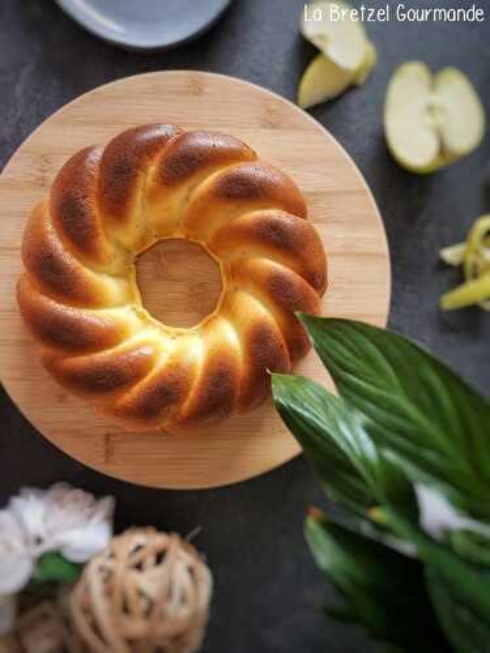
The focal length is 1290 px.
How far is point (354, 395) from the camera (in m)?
0.765
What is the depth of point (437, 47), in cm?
101.2
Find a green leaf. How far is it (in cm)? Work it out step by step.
Pixel: (340, 447)
Endpoints: (275, 374), (412, 515)
Span in the image = √((412 - 275)² + (515 - 374)²) = 197 px
Physical span ≈ 11.8 cm
Depth = focal length × physical span / span in the image = 1290 × 11.8 / 197 = 77.3 cm
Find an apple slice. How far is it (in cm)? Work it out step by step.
Pixel: (331, 79)
Endpoints: (298, 94), (375, 58)
Span in the image = √((375 - 298)² + (94 - 58)²) = 85 px
Physical span ≈ 6.5 cm
Depth = focal length × physical span / span in the image = 1290 × 6.5 / 85 = 98.6 cm
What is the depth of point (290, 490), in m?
0.984
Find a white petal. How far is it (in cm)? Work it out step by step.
Pixel: (86, 541)
Endpoints: (64, 555), (111, 526)
Span in the image = √((111 - 64)² + (555 - 526)²) = 55 px
Physical span ≈ 3.9 cm
Depth = focal length × physical span / span in the image = 1290 × 3.9 / 55 = 91.5 cm
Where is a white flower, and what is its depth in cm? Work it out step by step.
Pixel: (64, 521)
Endpoints: (9, 507), (111, 533)
Span in the image = √((111 - 9)² + (533 - 507)²) = 105 px
Physical span ≈ 7.5 cm
Depth = focal length × physical span / span in the image = 1290 × 7.5 / 105 = 92.1 cm
